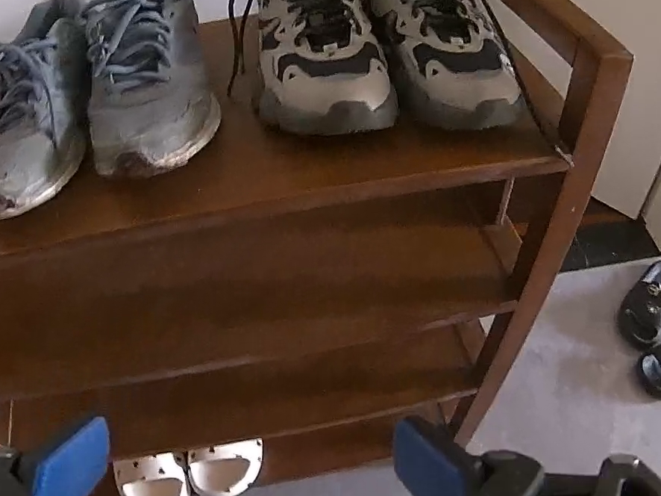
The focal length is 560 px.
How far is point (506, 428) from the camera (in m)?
0.900
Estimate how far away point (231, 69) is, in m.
0.472
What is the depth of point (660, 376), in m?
0.872
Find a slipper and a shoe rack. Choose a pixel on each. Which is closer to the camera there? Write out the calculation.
Slipper: at (223, 471), depth ≈ 78.9 cm
Shoe rack: at (293, 293), depth ≈ 54.7 cm
Compare the depths: 54.7 < 78.9
Closer: shoe rack
